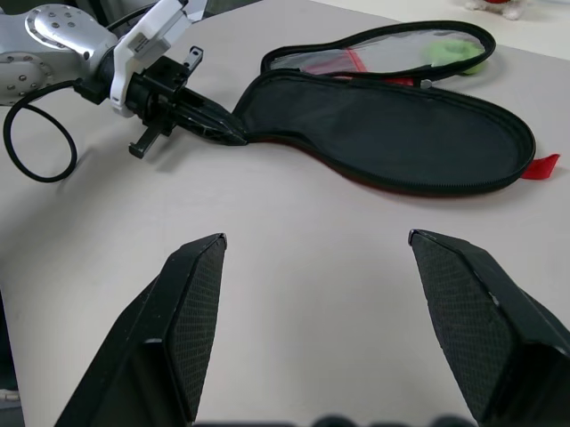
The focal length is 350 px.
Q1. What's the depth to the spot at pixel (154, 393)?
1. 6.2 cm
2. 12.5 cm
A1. 1

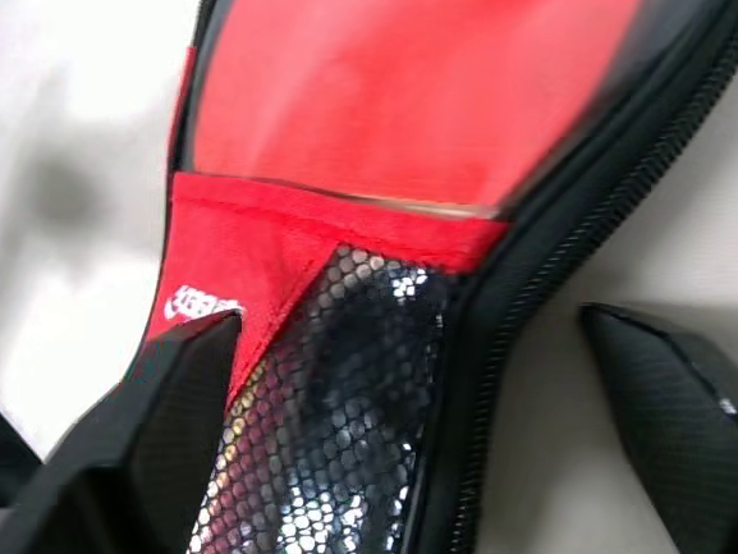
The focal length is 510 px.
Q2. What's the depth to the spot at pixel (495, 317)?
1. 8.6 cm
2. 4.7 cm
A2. 1

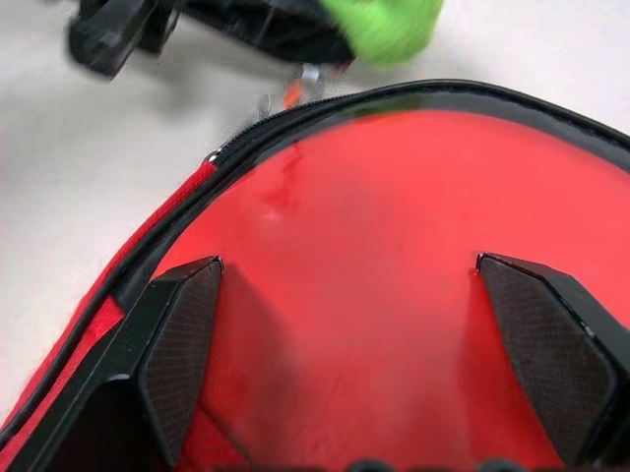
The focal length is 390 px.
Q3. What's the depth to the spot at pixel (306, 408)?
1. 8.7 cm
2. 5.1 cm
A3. 1

